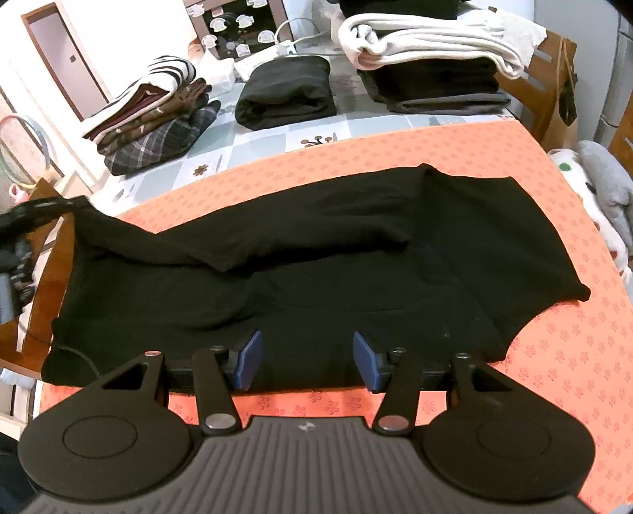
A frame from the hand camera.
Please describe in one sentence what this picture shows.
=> A robotic gripper is positioned in front of a table on which a garment is spread out, with stacks of folded clothes behind it.
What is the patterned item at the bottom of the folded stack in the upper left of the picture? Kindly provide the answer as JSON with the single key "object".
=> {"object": "folded plaid garment"}
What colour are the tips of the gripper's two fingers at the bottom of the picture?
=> Blue
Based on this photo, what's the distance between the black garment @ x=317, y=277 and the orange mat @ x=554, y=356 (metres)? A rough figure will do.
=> My estimate is 0.24 m.
